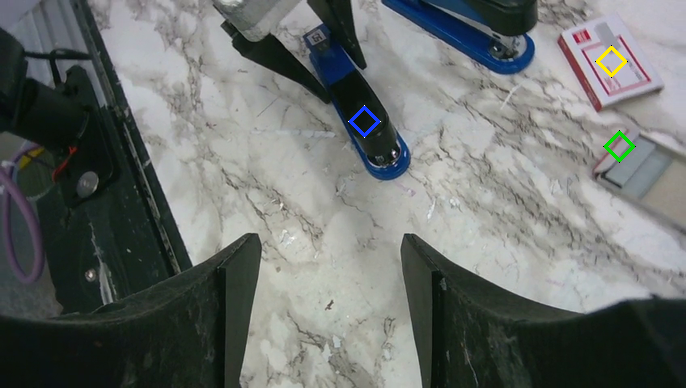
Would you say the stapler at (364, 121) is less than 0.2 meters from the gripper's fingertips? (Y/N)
Y
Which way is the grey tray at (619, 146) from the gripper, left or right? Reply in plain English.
The side of the gripper that the grey tray at (619, 146) is on is the right.
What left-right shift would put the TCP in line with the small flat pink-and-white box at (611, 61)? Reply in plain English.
The left/right gap between the gripper fingers and the small flat pink-and-white box at (611, 61) measures 0.194 meters to the right.
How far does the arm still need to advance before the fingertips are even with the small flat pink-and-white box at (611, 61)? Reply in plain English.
Ignoring sideways offset, the small flat pink-and-white box at (611, 61) is ahead of the fingertips along the gripper's pointing direction by 0.150 meters.
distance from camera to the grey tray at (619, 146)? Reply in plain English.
The distance between the camera and the grey tray at (619, 146) comes out to 0.229 meters.
